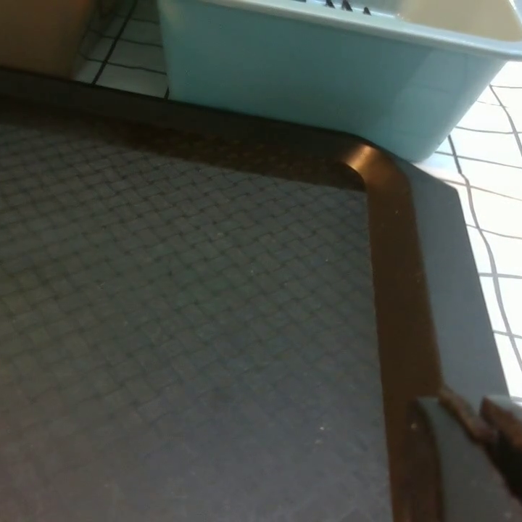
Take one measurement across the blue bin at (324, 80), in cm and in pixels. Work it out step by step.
True span ≈ 16.5 cm
Edge pixels: (169, 81), (491, 81)
Apparent span = 491 - 169 = 322 px
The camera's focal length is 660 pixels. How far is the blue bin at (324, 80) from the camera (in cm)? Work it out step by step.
Depth = focal length × true span / apparent span = 660 × 16.5 / 322 = 33.8 cm
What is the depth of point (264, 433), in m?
0.223
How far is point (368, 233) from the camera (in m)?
0.312
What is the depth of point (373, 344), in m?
0.260
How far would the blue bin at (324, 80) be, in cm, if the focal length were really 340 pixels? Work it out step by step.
Depth = focal length × true span / apparent span = 340 × 16.5 / 322 = 17.4 cm
